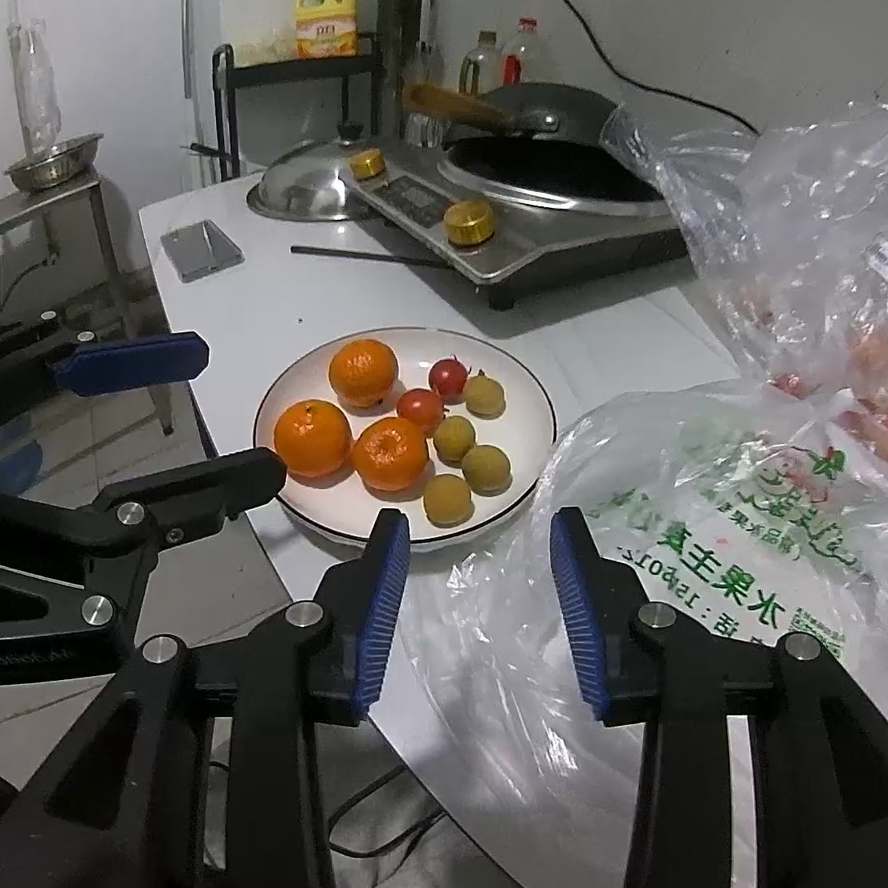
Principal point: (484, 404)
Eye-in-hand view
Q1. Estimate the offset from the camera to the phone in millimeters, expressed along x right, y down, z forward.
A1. (-330, -172, 510)

